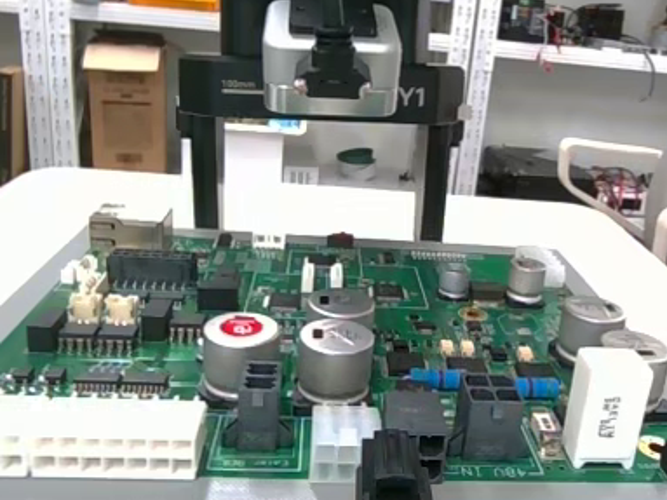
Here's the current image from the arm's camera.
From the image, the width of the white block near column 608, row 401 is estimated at 1.8 centimetres.
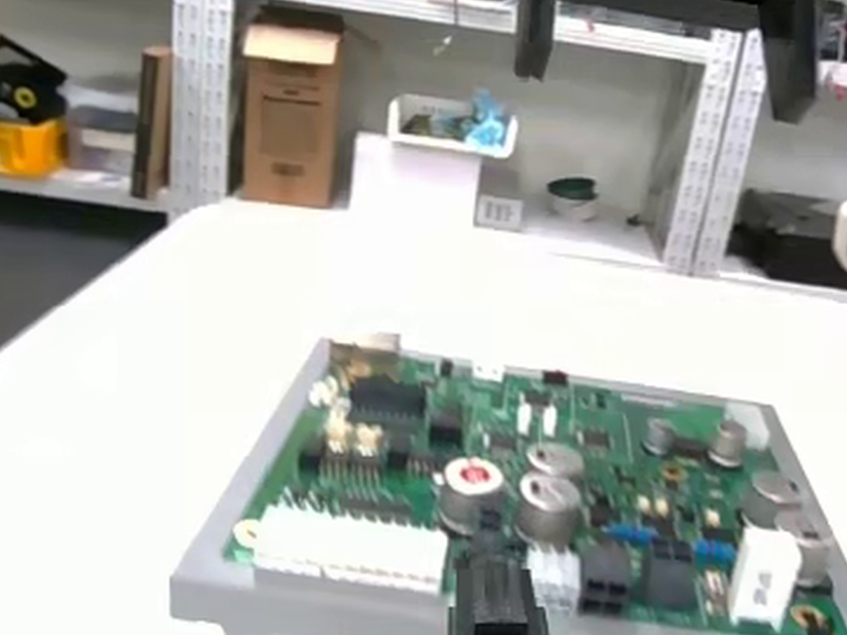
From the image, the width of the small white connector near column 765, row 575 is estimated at 1.7 centimetres.
